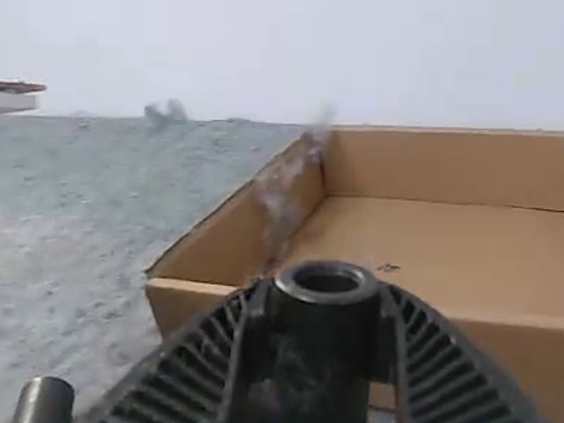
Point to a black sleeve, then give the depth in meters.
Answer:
(322, 373), 0.119 meters

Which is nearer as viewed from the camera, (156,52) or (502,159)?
(502,159)

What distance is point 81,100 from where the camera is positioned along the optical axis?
727 millimetres

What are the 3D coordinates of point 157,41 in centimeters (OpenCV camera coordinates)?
(-12.2, -16.8, 65.0)

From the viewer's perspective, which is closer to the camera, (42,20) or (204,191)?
(204,191)

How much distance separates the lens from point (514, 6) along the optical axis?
0.487 m

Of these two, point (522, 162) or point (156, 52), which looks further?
point (156, 52)

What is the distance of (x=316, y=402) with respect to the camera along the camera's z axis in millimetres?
122

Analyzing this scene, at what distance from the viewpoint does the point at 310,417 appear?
123 mm

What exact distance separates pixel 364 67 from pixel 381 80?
0.019 meters

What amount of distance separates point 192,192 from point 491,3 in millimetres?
274

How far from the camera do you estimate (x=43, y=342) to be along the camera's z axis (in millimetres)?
354

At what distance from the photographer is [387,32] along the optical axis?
545 mm

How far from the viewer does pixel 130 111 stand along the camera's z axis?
2.305 feet

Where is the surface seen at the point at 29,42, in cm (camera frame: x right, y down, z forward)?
(-26.9, -18.2, 71.9)

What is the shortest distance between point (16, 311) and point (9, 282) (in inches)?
1.43

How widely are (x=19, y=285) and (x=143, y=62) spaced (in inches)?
12.64

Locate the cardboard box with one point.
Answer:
(468, 236)

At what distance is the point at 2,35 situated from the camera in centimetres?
72.9
